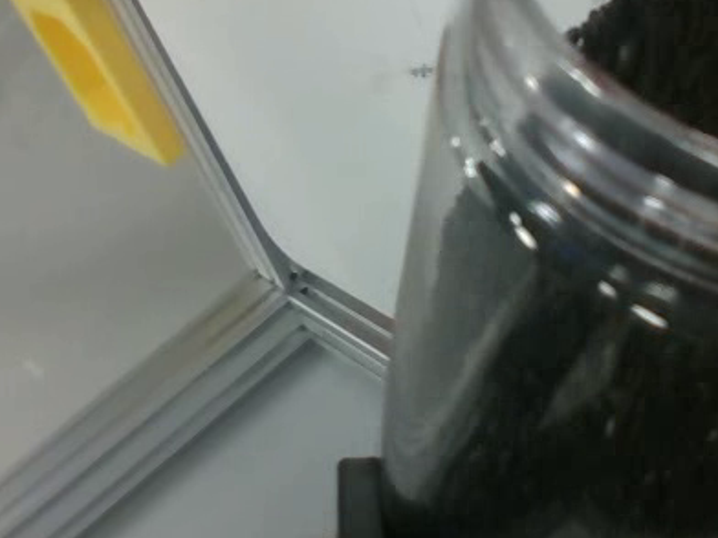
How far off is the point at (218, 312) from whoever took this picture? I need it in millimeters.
Roughly 964 millimeters.
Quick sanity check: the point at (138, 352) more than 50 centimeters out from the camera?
Yep.
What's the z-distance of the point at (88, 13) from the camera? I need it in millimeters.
Roughly 833 millimeters.
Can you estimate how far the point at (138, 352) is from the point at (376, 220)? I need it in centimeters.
Roughly 54 centimeters.
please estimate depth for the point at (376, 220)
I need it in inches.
Roughly 23 inches.
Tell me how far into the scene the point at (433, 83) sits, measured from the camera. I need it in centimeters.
Roughly 44 centimeters.
